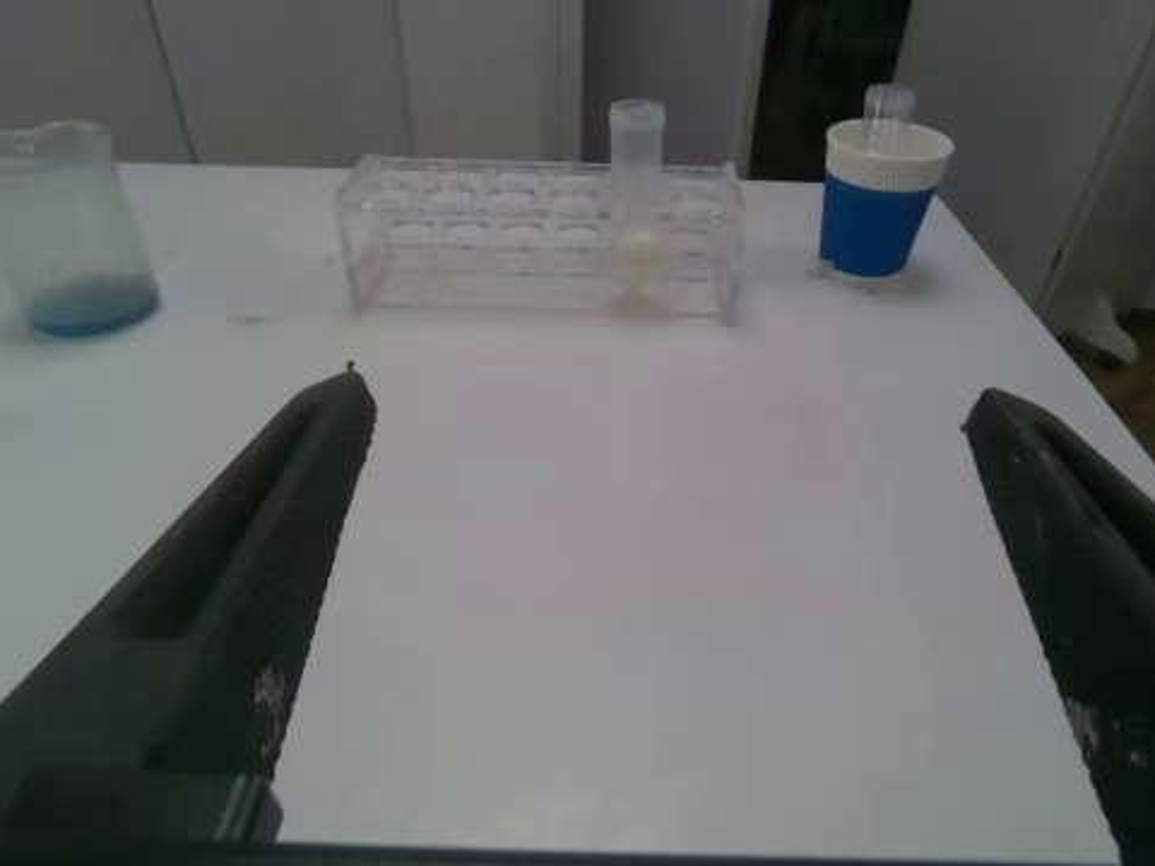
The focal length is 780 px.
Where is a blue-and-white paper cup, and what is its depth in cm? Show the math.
Location: (881, 184)
Edge pixels: (823, 196), (926, 205)
Size in the image = √((926 − 823)² + (205 − 196)²) = 103 px
True size ≈ 6.4 cm
Distance from the camera = focal length × true size / size in the image = 780 × 6.4 / 103 = 48.5 cm
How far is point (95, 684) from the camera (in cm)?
7.1
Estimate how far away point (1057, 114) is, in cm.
141.1
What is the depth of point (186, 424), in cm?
39.9
